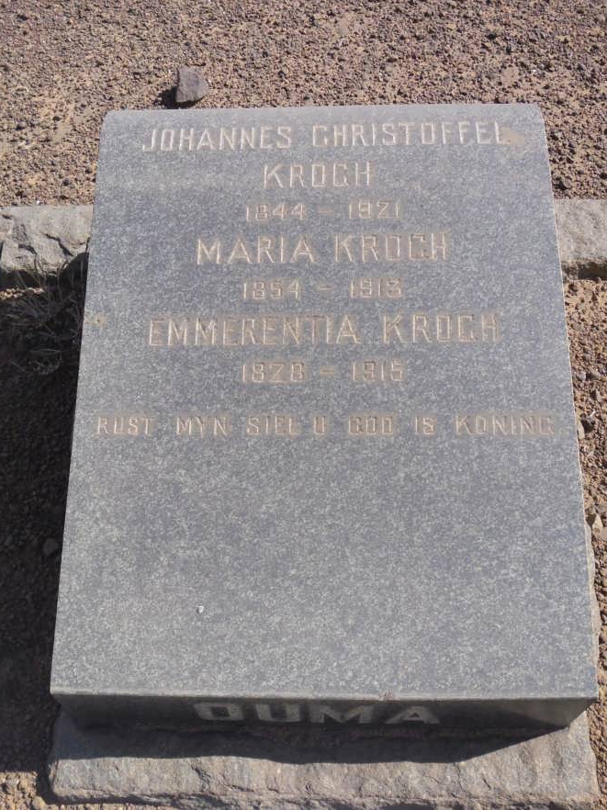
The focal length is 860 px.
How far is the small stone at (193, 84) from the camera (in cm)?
218.0
